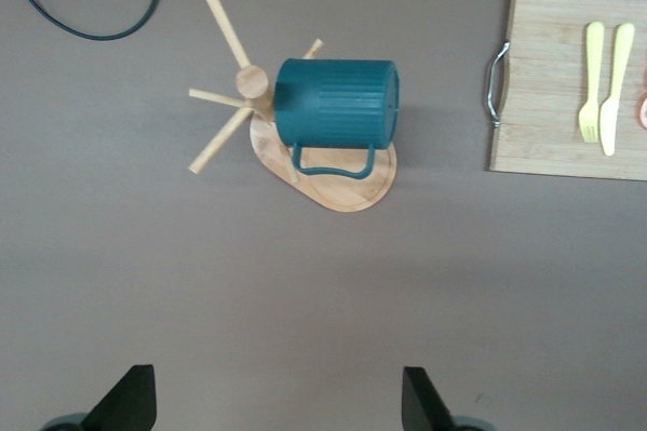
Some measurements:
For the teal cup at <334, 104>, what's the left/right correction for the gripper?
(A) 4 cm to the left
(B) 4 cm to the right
B
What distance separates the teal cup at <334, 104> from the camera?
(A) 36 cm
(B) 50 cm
A
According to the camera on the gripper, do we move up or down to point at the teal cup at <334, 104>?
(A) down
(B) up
B
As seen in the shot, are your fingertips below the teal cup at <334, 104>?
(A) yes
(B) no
A
